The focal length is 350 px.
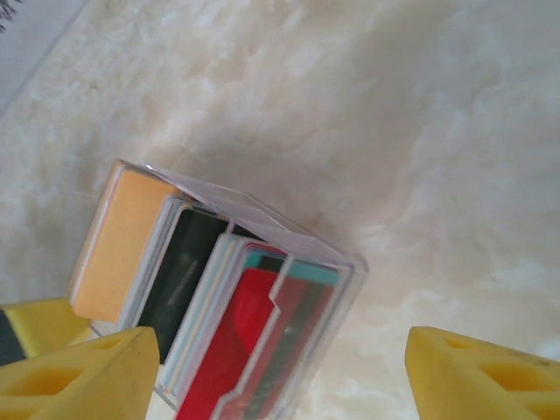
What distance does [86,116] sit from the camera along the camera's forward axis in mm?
366

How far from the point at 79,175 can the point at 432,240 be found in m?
0.352

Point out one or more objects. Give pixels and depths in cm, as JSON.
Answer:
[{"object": "red card", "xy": [232, 350], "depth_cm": 14.7}]

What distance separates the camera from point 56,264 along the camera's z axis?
36.9 centimetres

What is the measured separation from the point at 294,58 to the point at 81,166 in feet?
0.872

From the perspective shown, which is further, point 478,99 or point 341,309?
point 341,309

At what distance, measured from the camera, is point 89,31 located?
1.258 feet

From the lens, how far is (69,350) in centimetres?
7.6

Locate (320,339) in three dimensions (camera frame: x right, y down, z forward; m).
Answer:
(0.022, 0.067, 0.183)

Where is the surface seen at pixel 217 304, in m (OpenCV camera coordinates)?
(-0.027, 0.039, 0.147)

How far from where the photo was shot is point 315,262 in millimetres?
146

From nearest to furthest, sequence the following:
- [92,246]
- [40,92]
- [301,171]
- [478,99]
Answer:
[478,99], [92,246], [301,171], [40,92]

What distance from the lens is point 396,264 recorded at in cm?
16.6

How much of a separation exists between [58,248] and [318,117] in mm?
327

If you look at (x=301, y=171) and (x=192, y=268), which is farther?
(x=301, y=171)

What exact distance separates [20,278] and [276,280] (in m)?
0.425

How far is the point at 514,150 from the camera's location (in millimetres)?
143

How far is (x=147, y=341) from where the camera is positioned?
0.087m
